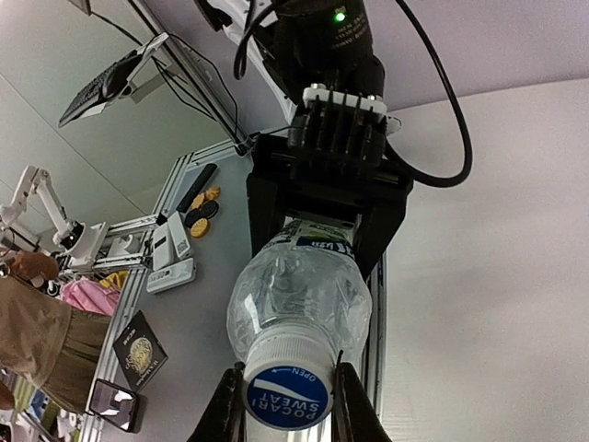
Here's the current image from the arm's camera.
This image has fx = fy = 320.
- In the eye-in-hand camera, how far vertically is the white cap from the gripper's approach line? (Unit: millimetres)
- 12 mm up
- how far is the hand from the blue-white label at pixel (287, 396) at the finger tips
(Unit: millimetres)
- 10 mm
